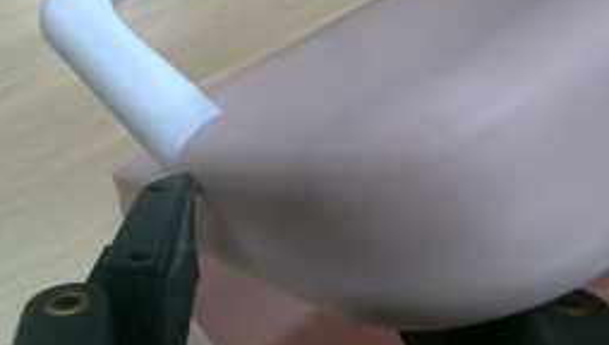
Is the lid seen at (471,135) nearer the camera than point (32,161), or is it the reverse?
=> The lid seen at (471,135).
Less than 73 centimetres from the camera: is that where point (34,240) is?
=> Yes.
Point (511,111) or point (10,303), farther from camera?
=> Point (10,303).
